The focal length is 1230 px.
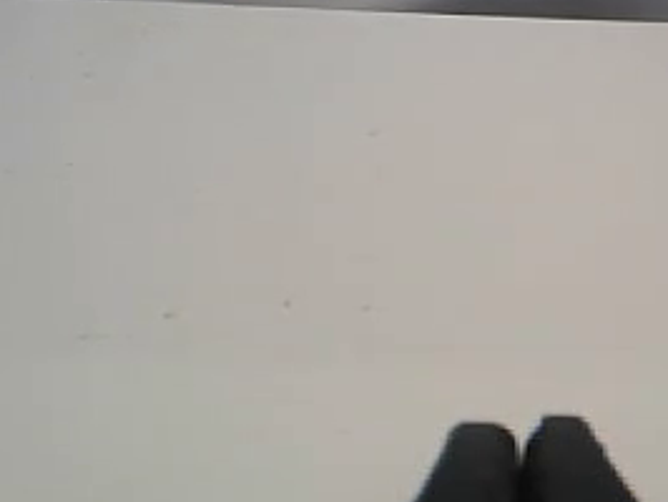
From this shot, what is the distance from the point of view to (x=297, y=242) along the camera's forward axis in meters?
0.497

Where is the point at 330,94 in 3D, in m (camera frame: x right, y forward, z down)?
(-0.002, 0.604, -0.076)

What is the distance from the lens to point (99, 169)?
557mm

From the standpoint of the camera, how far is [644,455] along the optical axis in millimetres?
383

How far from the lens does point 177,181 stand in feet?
1.786

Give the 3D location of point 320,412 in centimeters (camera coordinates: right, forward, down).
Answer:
(-0.4, 41.2, 5.3)

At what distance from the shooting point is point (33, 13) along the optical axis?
70.5 centimetres

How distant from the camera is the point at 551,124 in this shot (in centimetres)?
56.6

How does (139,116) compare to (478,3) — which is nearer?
(139,116)

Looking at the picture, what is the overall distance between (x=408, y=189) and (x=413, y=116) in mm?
67

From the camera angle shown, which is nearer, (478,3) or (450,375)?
(450,375)

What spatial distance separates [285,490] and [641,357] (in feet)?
0.433

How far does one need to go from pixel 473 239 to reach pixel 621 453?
0.429ft

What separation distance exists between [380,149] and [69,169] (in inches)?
5.28

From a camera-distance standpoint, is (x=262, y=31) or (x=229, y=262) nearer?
(x=229, y=262)

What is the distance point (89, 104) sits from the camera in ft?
2.003

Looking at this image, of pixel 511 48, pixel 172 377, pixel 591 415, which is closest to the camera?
pixel 591 415

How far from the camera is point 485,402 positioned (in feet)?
1.345

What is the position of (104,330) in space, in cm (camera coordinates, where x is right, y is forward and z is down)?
(-8.1, 46.0, 2.8)

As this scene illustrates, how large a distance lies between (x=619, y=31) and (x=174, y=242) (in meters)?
0.282

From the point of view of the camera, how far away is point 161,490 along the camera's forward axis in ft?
1.281

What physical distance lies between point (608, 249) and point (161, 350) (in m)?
0.174

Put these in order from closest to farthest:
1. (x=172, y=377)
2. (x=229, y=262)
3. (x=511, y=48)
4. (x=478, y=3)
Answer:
(x=172, y=377)
(x=229, y=262)
(x=511, y=48)
(x=478, y=3)
